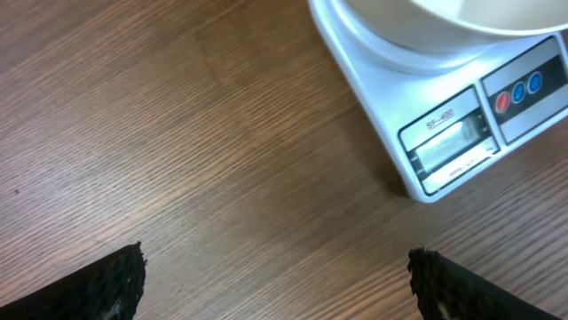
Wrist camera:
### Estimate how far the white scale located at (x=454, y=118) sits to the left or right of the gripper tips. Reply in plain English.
It's 12.1 centimetres right.

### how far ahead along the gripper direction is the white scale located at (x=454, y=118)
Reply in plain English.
Around 12.5 centimetres forward.

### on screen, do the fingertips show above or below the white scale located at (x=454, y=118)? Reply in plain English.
The fingertips appear below the white scale located at (x=454, y=118) in the shot.

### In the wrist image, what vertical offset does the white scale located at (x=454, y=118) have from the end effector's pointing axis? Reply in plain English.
Moving 1.0 centimetres up aligns it.

